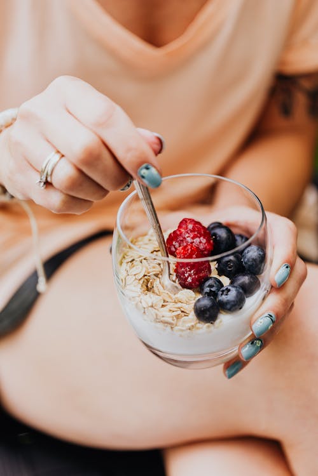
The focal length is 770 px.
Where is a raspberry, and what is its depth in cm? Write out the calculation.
Pixel: (190, 237)
Endpoints: (168, 236), (211, 238)
Size in the image = √((211 − 168)² + (238 − 236)²) = 43 px
Physical size ≈ 2.4 cm
Depth = focal length × physical size ÷ size in the image = 770 × 2.4 ÷ 43 = 43.0 cm
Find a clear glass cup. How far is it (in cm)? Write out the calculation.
Pixel: (146, 269)
Endpoints: (177, 364), (198, 174)
Size in the image = √((198 − 177)² + (364 − 174)²) = 191 px
Physical size ≈ 10.8 cm
Depth = focal length × physical size ÷ size in the image = 770 × 10.8 ÷ 191 = 43.5 cm
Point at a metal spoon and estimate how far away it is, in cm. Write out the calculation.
Pixel: (158, 233)
Endpoints: (136, 180), (174, 293)
Size in the image = √((174 − 136)² + (293 − 180)²) = 119 px
Physical size ≈ 6.6 cm
Depth = focal length × physical size ÷ size in the image = 770 × 6.6 ÷ 119 = 42.7 cm
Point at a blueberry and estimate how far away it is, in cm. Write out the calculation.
Pixel: (231, 298)
Endpoints: (216, 299), (245, 297)
Size in the image = √((245 − 216)² + (299 − 297)²) = 29 px
Physical size ≈ 1.5 cm
Depth = focal length × physical size ÷ size in the image = 770 × 1.5 ÷ 29 = 39.8 cm
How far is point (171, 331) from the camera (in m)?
0.413
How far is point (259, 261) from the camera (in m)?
0.420
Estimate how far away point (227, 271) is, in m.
0.412
